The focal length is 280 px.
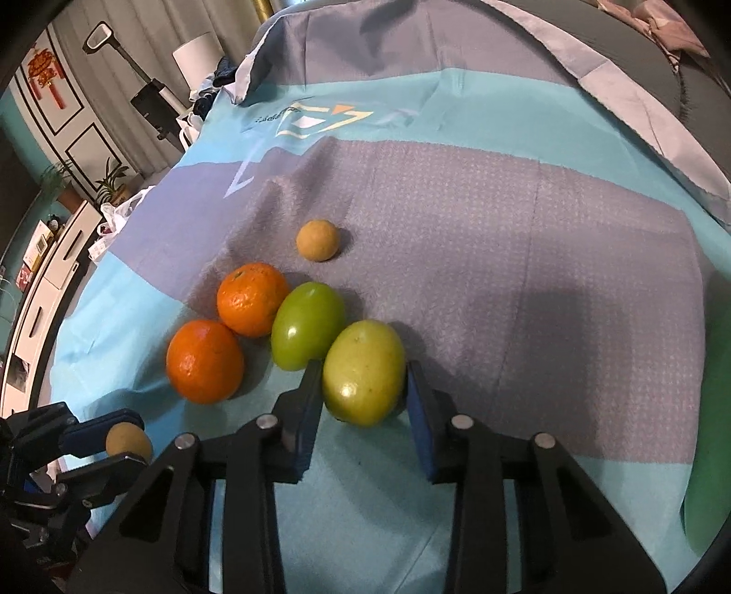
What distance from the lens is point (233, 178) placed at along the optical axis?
0.837 feet

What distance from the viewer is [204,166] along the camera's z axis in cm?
29.6

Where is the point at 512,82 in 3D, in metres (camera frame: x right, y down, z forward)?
(0.182, -0.270, 0.236)

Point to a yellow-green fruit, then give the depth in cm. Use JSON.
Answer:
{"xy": [364, 377], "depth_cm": 10.0}

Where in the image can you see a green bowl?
(711,439)

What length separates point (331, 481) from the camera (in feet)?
0.35

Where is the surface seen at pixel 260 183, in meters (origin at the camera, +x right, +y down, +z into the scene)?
(-0.091, -0.098, 0.213)

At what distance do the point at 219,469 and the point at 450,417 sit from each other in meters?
0.07

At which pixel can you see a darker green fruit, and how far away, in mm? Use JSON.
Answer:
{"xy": [307, 325], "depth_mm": 120}

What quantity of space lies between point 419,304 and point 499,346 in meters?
0.04

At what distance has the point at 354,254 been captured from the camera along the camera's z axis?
0.17 m

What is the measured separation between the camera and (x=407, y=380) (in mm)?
111

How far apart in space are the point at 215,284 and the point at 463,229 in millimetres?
150

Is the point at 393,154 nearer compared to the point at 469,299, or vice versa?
the point at 469,299

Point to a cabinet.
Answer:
(41,283)

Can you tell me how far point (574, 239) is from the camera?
0.12 meters

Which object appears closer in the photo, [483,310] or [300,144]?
[483,310]

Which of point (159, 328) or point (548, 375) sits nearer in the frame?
point (548, 375)

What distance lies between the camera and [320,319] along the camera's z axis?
0.12 m

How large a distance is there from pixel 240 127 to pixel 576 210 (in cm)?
41.1

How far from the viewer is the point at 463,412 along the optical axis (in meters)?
0.11
